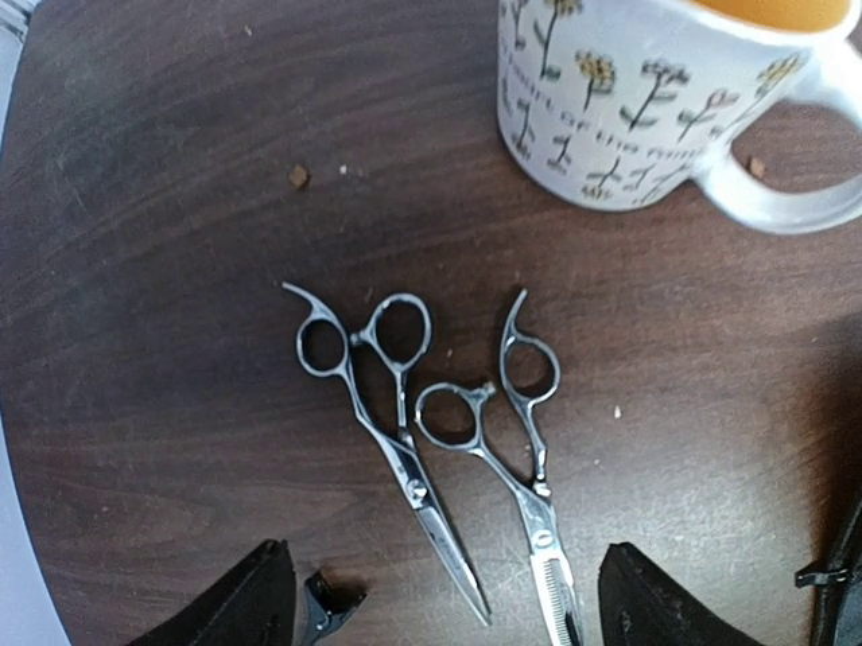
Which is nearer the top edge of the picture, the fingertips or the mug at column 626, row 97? the mug at column 626, row 97
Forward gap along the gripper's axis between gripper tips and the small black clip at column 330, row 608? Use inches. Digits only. 1.7
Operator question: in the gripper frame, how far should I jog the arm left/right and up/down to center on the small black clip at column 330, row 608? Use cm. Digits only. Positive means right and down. (-5.1, 9.3)
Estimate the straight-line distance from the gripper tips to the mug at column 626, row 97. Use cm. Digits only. 11.6
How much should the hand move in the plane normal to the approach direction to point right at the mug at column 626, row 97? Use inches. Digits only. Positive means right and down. (1.6, -3.9)
